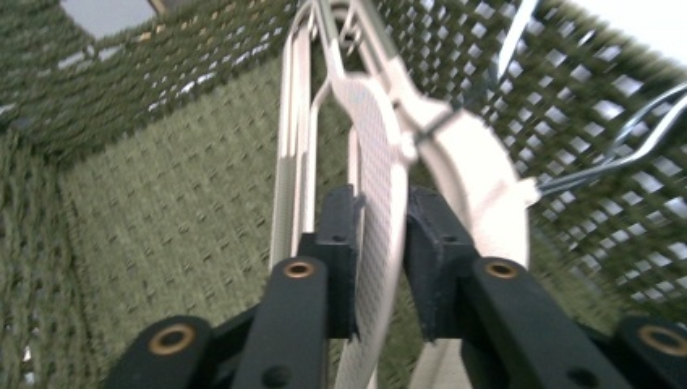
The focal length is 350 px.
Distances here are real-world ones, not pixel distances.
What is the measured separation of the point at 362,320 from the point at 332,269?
0.081 feet

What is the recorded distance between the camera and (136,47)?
238 mm

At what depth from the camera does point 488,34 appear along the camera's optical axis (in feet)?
0.503

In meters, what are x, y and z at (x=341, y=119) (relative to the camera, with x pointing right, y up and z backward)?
(-0.002, 0.055, -0.255)

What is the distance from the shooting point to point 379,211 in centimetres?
9.5

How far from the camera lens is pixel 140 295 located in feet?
0.711

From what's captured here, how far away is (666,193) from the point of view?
0.408ft

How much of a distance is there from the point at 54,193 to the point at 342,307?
0.262 m

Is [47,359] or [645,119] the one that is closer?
[645,119]

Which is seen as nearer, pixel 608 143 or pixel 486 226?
pixel 486 226

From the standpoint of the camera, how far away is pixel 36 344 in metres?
0.169

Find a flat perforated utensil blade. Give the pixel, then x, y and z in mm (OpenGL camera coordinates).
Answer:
[376, 138], at (9, 16, -101)

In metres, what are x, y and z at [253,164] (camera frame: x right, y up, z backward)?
(-0.064, 0.021, -0.247)

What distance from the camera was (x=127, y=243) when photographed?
0.767ft

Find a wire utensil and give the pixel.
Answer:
(640, 146)

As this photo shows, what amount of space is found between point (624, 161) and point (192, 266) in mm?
226

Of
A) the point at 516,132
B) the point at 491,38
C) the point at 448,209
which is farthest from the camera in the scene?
the point at 516,132

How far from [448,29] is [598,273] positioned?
14.8cm

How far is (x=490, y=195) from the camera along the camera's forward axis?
3.64 inches
